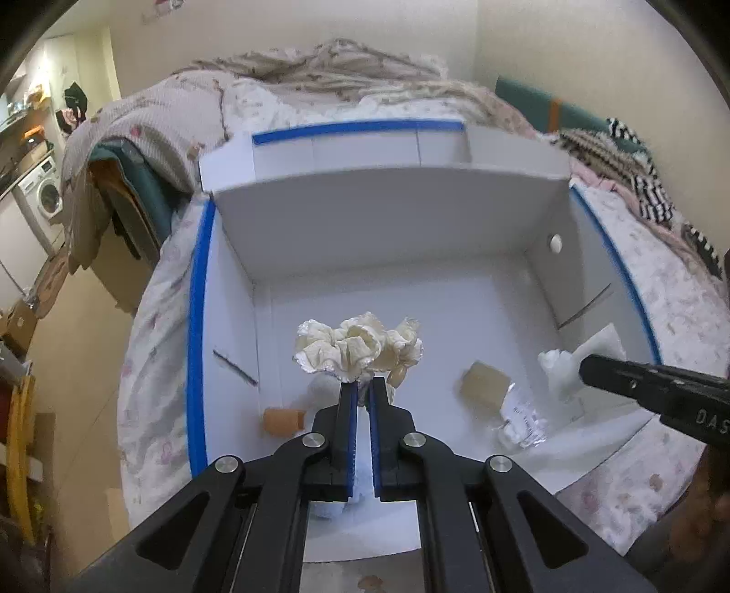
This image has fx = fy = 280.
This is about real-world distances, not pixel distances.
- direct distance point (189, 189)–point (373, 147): 13.7 inches
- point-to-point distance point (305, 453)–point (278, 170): 15.2 inches
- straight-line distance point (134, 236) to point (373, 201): 18.1 inches
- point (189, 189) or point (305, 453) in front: Point (305, 453)
